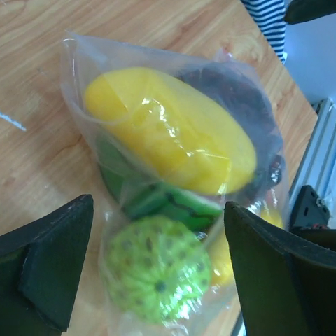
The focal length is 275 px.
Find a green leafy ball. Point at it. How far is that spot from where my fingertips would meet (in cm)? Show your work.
Where the fingertips would meet: at (157, 204), depth ≈ 14.9 cm
Green leafy ball: at (153, 266), depth ≈ 17.1 cm
Forward = object depth − fingertip depth = 17.1 − 14.9 = 2.2 cm
Right of the fingertips ≈ -0.3 cm
Down from the fingertips ≈ 4.2 cm
Total distance = √(forward² + right² + down²) = √(2.2² + (-0.3)² + 4.2²) = 4.8 cm
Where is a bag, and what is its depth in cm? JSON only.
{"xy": [162, 140], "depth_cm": 15.9}
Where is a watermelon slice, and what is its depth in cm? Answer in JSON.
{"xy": [169, 203], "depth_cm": 19.1}
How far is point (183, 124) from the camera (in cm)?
15.9
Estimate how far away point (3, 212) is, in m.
0.195
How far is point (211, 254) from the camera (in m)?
0.220
